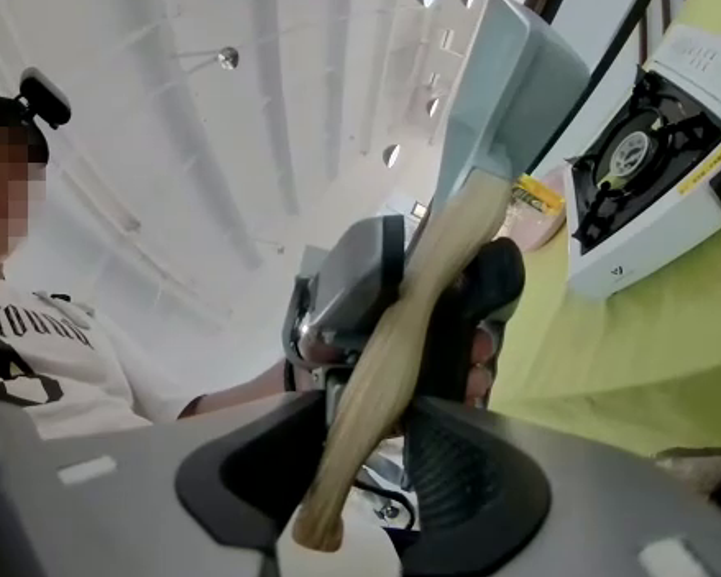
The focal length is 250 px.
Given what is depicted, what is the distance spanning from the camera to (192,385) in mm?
4110

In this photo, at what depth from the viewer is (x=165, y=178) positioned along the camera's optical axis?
2.177 m

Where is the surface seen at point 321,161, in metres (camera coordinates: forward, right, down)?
(5.124, -0.894, -2.820)

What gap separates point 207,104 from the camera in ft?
7.065

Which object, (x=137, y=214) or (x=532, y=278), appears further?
(x=137, y=214)

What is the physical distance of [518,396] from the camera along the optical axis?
0.346 m

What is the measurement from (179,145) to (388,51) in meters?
4.823

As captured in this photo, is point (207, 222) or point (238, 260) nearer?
point (207, 222)

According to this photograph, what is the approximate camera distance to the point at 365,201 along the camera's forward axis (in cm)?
587.2

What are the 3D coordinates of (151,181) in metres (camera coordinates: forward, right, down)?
(2.043, -2.211, -1.091)

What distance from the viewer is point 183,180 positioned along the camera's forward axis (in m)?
2.412

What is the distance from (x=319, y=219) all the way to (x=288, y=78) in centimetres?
313.3

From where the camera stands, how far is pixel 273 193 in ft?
14.348

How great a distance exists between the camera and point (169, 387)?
3761mm

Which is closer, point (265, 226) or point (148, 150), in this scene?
point (148, 150)

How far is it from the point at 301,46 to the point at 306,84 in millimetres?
656

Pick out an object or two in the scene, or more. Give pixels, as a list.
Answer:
- pan [508, 89]

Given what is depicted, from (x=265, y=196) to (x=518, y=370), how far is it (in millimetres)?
4679
